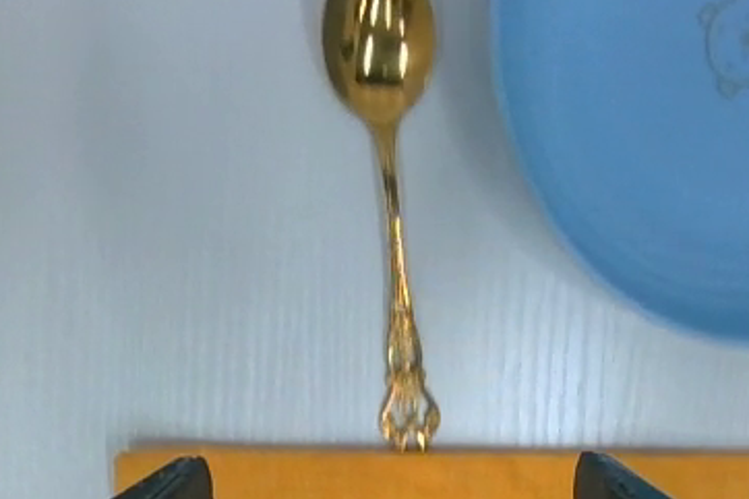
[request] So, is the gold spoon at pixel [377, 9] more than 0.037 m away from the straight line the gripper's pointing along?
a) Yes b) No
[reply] b
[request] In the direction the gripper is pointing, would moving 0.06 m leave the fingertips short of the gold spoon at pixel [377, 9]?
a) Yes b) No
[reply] a
